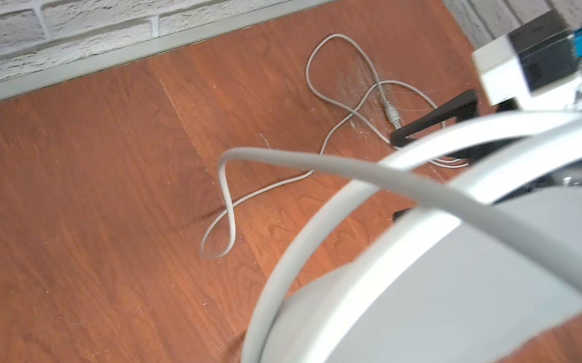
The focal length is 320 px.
> Find the difference in distance from the camera, the spot at (335, 122) versus the spot at (150, 129).
Something like 114 mm.
> Give the depth of the spot at (78, 155) relative to the camera.
It's about 361 mm away.
> How far from the camera would you say the spot at (113, 343) is?
Roughly 310 mm.
> Could you work out the distance between the spot at (113, 343) and the spot at (78, 155)?
The distance is about 211 mm.
> What's the z-distance of the spot at (45, 206) from the camera?
It's 329 mm away.
> what's the real distance the spot at (45, 206) to the spot at (47, 173)
Straight line: 39 mm.
> If I'm looking through this camera, how far away is the spot at (115, 326)?
Maybe 316 mm.
